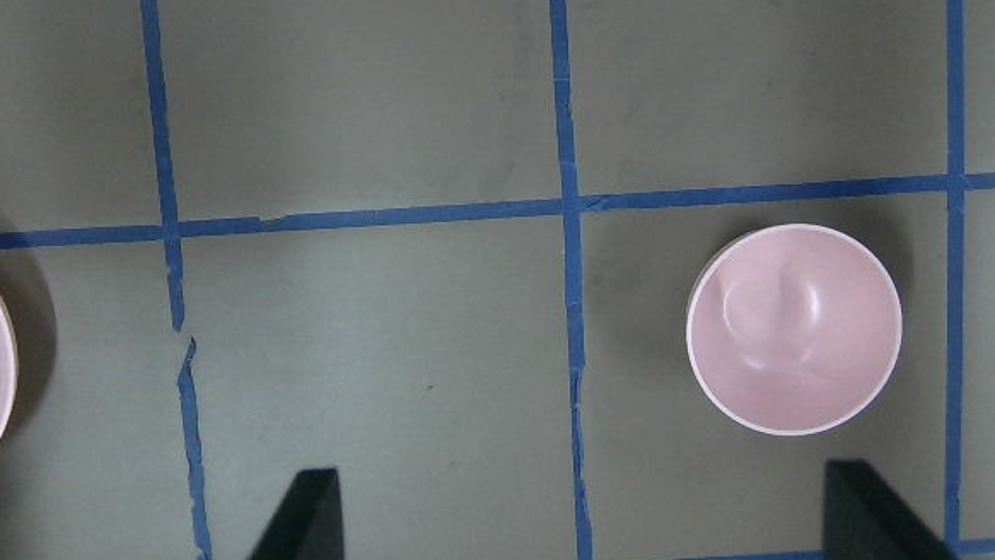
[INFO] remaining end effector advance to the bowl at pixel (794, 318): 12.7 inches
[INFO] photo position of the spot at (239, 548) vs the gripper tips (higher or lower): lower
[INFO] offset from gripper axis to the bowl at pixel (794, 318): 6.1 inches to the right, 2.0 inches down
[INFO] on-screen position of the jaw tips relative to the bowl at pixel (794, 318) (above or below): below
